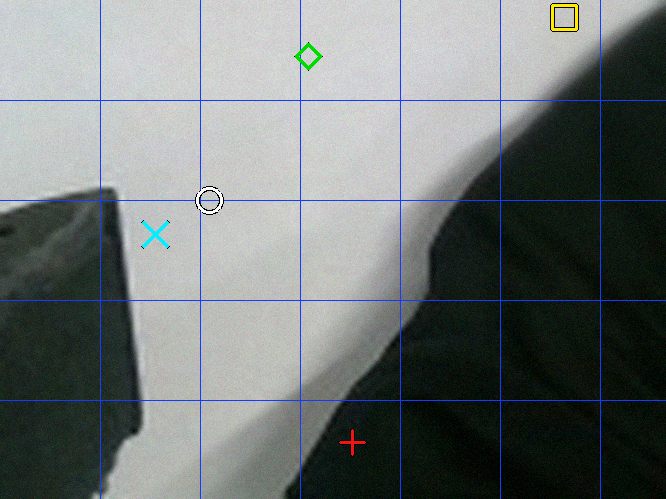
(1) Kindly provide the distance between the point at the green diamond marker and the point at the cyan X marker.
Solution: The actual distance between the point at the green diamond marker and the point at the cyan X marker is close to 0.055 metres.
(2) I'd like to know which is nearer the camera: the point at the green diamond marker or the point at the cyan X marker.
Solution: Between the point at the green diamond marker and the point at the cyan X marker, the lens is nearest to the point at the cyan X marker.
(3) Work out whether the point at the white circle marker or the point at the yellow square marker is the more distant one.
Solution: Of the two, the point at the white circle marker and the point at the yellow square marker, the farther is the point at the yellow square marker.
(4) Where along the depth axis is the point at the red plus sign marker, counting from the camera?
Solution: The point at the red plus sign marker sits 0.148 metres from the camera.
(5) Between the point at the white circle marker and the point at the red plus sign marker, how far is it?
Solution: Between the point at the red plus sign marker and the point at the white circle marker, the distance is 0.053 metres.
